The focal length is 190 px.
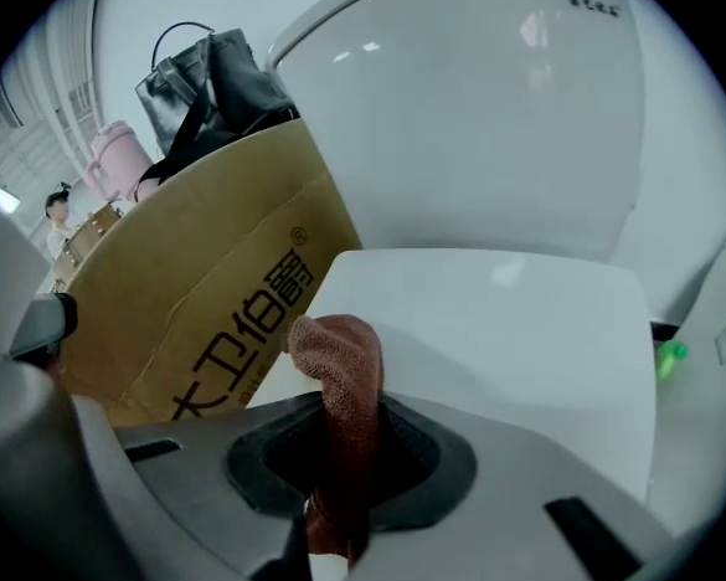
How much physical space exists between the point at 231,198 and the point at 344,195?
0.525ft

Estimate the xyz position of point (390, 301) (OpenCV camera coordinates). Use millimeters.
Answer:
(27, 10, 182)

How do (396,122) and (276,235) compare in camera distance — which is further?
(276,235)

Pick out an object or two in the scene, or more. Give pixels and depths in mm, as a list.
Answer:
- reddish-brown cloth [338,373]: 94 mm
- lid [505,334]: 120 mm

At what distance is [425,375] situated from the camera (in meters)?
0.131

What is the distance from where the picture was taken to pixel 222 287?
0.225 meters

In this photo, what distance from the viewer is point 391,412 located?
0.079m

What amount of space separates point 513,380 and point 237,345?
1.082 ft

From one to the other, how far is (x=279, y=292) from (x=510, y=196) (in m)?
0.339

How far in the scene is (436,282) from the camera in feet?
0.562

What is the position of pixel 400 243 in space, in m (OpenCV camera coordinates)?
(0.052, -0.065, 0.258)

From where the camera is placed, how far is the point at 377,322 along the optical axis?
0.574ft

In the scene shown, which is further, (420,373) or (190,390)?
(190,390)

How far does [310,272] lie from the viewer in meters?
0.352

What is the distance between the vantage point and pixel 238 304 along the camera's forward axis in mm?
247

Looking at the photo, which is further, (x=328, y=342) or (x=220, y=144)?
(x=220, y=144)

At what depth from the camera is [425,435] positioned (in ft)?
0.198

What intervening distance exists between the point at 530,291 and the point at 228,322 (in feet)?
1.166
